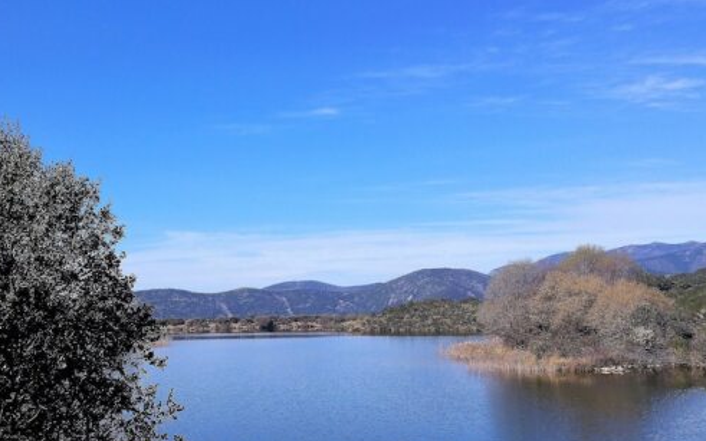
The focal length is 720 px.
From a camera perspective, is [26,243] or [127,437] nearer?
[26,243]

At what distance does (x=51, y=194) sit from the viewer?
18.8 meters

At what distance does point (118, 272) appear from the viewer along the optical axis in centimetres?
1984

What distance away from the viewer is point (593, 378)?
78700 millimetres

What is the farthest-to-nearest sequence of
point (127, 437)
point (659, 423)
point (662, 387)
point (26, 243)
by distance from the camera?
point (662, 387) > point (659, 423) > point (127, 437) > point (26, 243)

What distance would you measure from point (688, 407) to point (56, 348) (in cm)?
5301

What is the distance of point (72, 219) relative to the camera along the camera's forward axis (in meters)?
19.2

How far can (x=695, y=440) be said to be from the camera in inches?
1790

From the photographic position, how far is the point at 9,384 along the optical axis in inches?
655

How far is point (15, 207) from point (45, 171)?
2.23 m

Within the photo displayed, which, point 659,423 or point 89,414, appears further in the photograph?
point 659,423

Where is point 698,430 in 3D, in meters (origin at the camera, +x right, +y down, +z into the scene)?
(22.73, 13.84, 48.62)

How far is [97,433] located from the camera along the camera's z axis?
1920cm

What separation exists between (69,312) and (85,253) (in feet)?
6.71

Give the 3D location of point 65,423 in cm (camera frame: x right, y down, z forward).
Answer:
(-735, 518, 1830)

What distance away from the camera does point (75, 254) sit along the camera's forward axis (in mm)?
18422

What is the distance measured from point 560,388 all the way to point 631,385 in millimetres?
7462

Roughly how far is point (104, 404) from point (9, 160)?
703 centimetres

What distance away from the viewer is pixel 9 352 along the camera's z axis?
652 inches

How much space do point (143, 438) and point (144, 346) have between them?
256 centimetres

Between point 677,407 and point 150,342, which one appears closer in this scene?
point 150,342

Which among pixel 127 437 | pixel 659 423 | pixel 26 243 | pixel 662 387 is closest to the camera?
pixel 26 243

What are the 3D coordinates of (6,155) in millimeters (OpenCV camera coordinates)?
(-9331, -1742, 19191)
